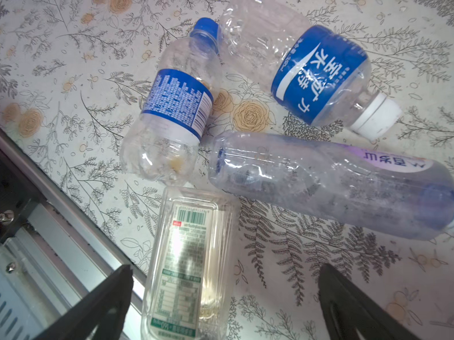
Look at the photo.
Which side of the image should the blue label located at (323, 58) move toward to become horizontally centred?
Left.

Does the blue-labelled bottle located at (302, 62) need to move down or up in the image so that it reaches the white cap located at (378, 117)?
Down.

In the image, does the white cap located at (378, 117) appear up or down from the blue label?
Down.

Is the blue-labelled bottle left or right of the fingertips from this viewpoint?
Right.

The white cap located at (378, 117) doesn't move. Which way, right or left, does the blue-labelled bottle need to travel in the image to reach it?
Right.

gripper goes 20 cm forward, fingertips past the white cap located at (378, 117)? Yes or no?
Yes.

